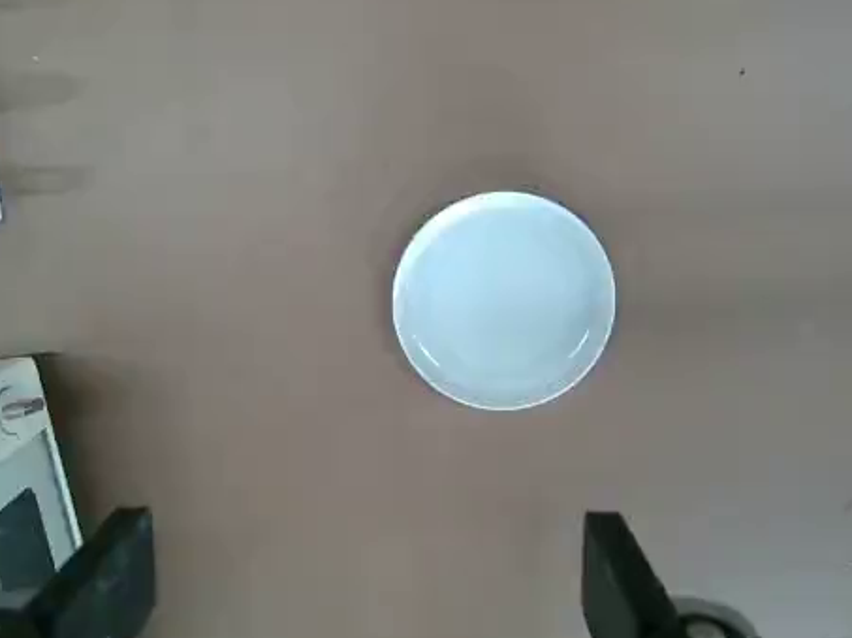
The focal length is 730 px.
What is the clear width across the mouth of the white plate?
Around 170 millimeters
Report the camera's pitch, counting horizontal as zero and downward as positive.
Around 78 degrees
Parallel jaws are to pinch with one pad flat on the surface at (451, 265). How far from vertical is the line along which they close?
Around 4 degrees
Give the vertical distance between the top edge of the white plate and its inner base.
Around 13 millimeters
